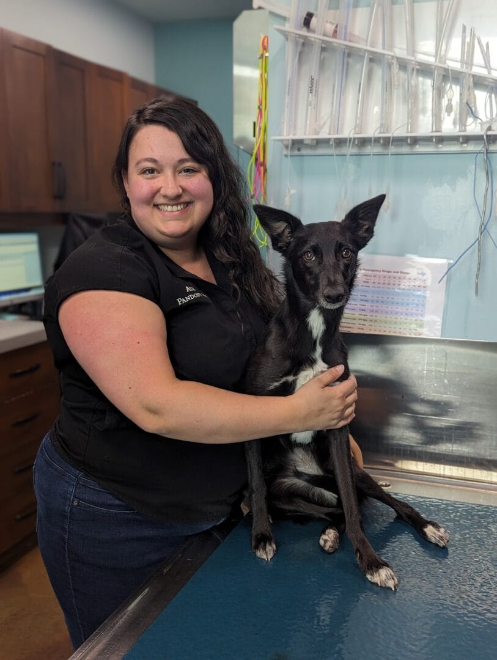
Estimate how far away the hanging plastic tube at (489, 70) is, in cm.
136.5
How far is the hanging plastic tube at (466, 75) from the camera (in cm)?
137.8
